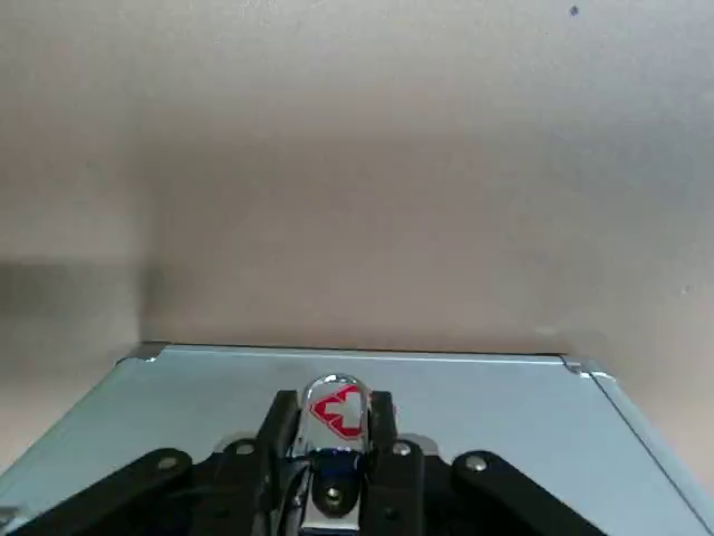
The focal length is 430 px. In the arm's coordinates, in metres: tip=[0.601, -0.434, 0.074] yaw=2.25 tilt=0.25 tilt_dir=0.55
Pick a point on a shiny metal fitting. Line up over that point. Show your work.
Shiny metal fitting: pixel (338, 412)
Where the gripper would land: (336, 414)
Error right in the picture ≈ -0.001 m
Error up in the picture ≈ -0.009 m
Picture right, in the arm's axes = (cos(yaw), sin(yaw)) = (cos(2.25), sin(2.25)) = (-0.628, 0.778)
Picture up, in the arm's axes = (-sin(yaw), cos(yaw)) = (-0.778, -0.628)
Move = error right × picture right + error up × picture up = -0.001 × (-0.628, 0.778) + (-0.009) × (-0.778, -0.628) = (0.008, 0.005) m
Target = tip + move = (0.601, -0.434) + (0.008, 0.005) = (0.609, -0.429) m
Distance to move = √(0.008² + 0.005²) = 0.009 m
Already lined up (within 0.02 m)? 0.009 < 0.02, so yes
